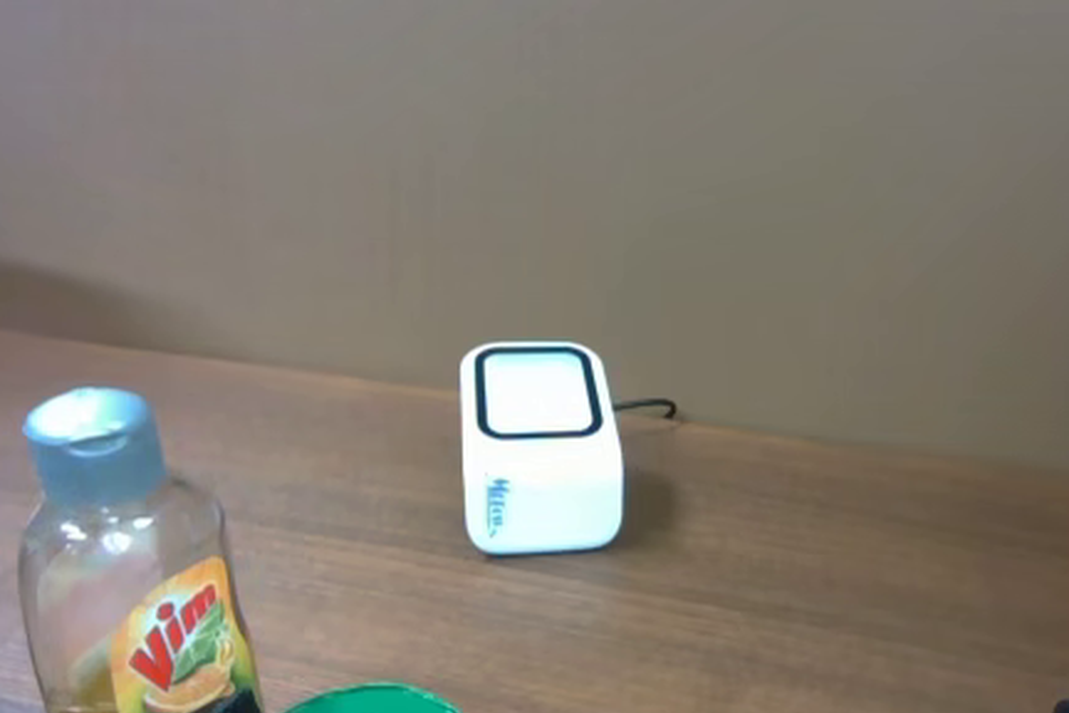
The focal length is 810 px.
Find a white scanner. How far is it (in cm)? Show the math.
Location: (543, 446)
Endpoints: (462, 449), (621, 444)
Apparent size = √((621 − 462)² + (449 − 444)²) = 159 px
Real size ≈ 8.8 cm
Distance from the camera = focal length × real size / apparent size = 810 × 8.8 / 159 = 44.8 cm
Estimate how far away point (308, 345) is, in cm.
69.2
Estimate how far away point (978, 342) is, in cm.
57.5
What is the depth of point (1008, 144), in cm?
51.8
